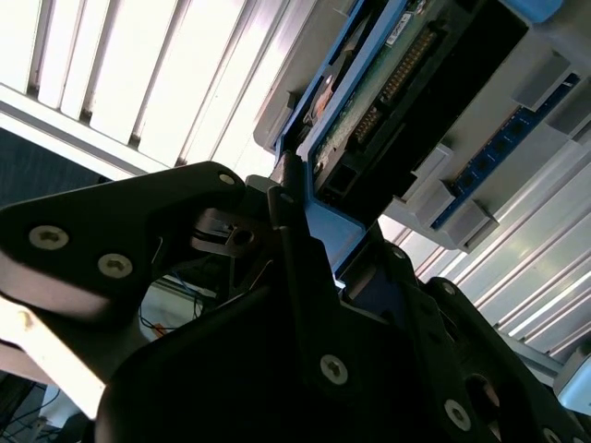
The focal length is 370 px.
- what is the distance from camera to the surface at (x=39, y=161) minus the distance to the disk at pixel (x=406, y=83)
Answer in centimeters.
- 110.3 centimetres
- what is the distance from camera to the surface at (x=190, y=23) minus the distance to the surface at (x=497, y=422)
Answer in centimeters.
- 15.7 centimetres
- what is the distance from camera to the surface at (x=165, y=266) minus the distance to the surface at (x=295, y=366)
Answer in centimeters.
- 3.3 centimetres
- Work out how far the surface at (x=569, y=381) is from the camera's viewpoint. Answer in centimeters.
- 37.3 centimetres
